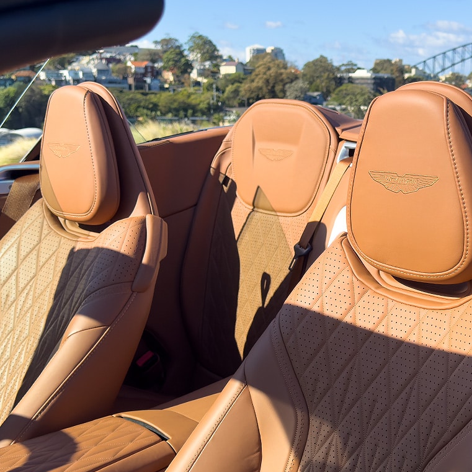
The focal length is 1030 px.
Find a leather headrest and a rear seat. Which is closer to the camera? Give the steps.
Leather headrest: pixel (420, 191), depth ≈ 141.6 cm
Rear seat: pixel (257, 224), depth ≈ 244.2 cm
Comparison: 141.6 < 244.2
Closer to the camera: leather headrest
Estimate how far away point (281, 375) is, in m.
1.554
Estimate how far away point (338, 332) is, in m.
1.532
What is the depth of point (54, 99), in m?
2.097
